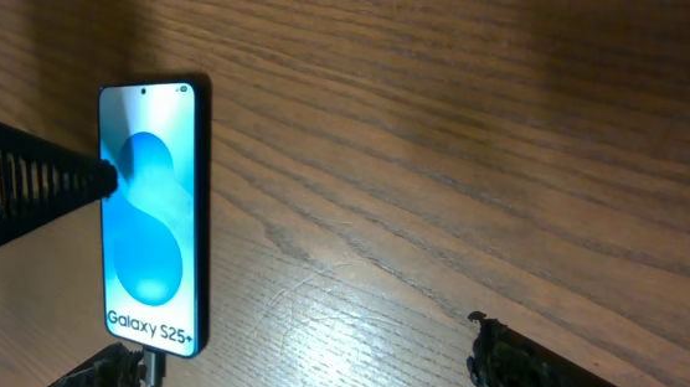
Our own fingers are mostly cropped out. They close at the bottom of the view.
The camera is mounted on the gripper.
The lateral offset of the phone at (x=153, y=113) from the gripper fingertips is 8 cm left.
Measured along the approach axis, the fingertips are short of the phone by 16 cm.
